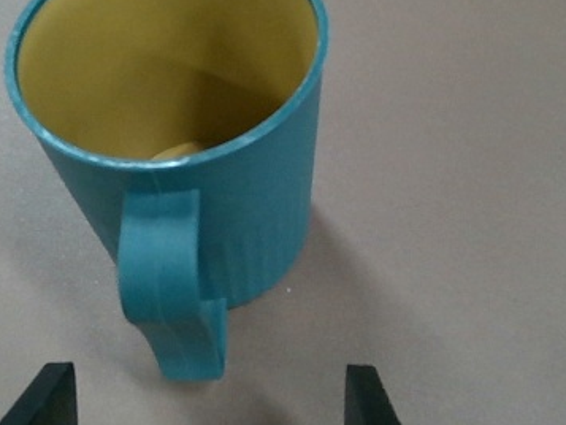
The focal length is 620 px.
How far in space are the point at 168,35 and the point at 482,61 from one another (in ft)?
0.491

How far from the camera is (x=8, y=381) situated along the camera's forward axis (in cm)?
20.5

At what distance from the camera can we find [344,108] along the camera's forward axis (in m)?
0.265

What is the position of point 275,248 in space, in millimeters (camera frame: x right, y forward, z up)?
(-3, 192, -11)

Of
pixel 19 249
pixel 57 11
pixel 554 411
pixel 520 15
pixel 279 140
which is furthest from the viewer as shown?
pixel 520 15

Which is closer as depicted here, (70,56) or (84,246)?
(70,56)

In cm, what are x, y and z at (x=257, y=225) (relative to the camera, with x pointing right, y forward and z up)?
(-0.7, 16.9, -0.4)

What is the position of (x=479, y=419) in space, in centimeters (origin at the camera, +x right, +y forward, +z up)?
(6.1, 19.9, -6.5)

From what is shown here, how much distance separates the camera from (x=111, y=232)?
16.3 centimetres

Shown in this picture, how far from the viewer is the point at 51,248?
23.2 cm

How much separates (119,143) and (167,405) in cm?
9.3

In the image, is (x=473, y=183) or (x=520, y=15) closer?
(x=473, y=183)

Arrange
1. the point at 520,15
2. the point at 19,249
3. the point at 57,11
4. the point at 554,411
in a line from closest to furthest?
the point at 57,11, the point at 554,411, the point at 19,249, the point at 520,15

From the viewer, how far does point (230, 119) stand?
237 millimetres

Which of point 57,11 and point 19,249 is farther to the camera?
point 19,249

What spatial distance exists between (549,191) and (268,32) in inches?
5.06

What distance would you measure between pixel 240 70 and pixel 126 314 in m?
0.105

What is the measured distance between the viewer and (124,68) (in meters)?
0.202

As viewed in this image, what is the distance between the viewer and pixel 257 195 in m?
0.154

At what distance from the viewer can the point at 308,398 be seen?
0.665 ft

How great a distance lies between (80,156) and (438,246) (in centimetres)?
14.3

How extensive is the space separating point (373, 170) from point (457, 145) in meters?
0.037

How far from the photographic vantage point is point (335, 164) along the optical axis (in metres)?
0.250
